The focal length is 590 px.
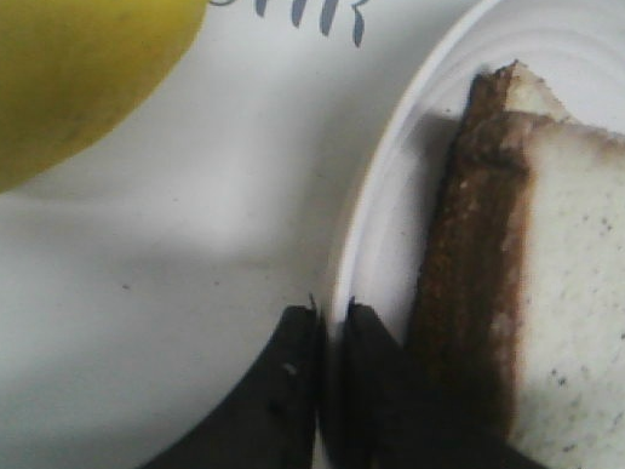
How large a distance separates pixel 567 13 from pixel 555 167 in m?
0.068

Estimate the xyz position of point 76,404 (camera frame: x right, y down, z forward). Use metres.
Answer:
(-0.050, 0.036, 0.131)

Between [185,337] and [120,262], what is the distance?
0.024 m

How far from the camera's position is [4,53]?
0.087 m

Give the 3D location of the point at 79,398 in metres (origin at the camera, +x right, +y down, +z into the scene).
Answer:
(-0.050, 0.035, 0.131)

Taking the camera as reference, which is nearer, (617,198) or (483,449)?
(483,449)

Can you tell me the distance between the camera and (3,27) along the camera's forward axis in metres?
0.086

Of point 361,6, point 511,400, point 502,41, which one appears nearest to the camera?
point 511,400

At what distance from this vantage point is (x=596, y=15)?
0.171 metres

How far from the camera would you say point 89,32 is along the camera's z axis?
92 mm

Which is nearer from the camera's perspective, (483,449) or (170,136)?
(483,449)

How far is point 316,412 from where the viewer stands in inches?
4.25

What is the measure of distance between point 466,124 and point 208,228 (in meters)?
0.075

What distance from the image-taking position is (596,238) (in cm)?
13.0

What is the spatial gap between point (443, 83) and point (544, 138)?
0.039 meters

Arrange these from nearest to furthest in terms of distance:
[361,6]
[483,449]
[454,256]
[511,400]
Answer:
[483,449]
[511,400]
[454,256]
[361,6]

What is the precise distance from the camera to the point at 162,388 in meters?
0.141

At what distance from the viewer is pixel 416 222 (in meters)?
0.156

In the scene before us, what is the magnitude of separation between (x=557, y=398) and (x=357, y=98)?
4.12 inches

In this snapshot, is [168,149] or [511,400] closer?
[511,400]

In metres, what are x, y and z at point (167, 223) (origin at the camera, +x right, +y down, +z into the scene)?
(-0.036, -0.003, 0.147)

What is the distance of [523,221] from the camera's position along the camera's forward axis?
0.122 metres

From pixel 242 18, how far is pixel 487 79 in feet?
0.231
